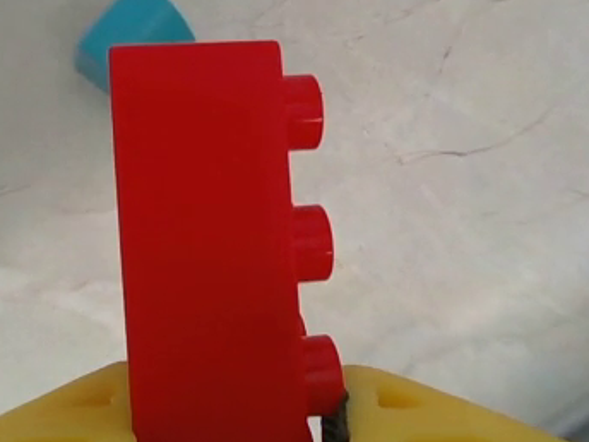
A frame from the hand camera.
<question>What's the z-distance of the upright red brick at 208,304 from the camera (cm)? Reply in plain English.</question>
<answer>The estimated depth of the upright red brick at 208,304 from the camera is 7.3 cm.</answer>
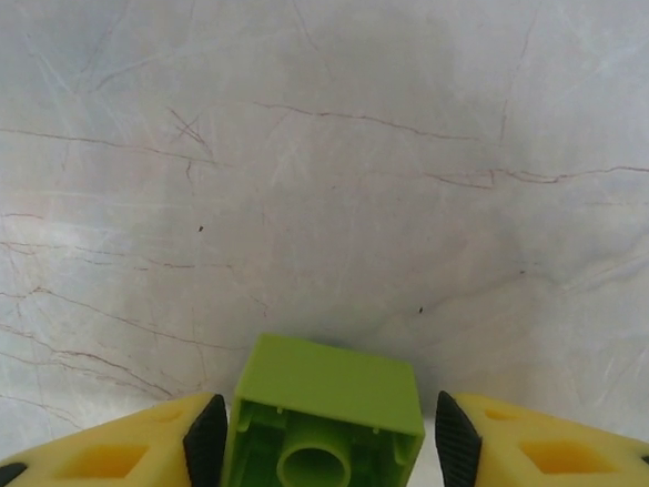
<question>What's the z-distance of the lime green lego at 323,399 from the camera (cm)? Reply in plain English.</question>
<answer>The estimated depth of the lime green lego at 323,399 from the camera is 7.1 cm.</answer>
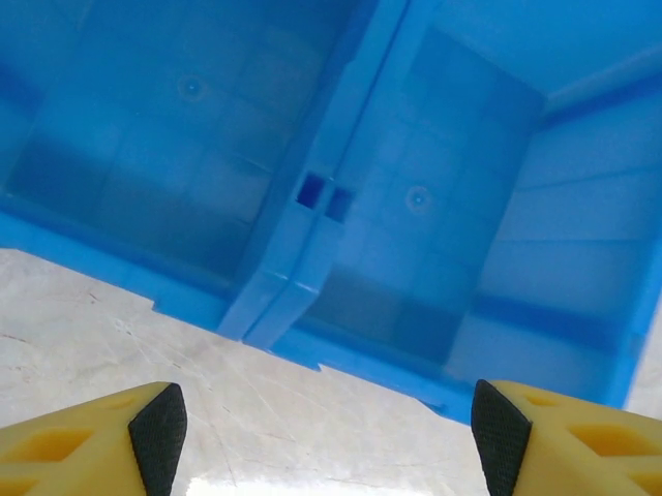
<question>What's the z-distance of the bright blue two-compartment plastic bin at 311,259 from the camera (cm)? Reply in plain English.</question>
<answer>The estimated depth of the bright blue two-compartment plastic bin at 311,259 from the camera is 13.7 cm.</answer>
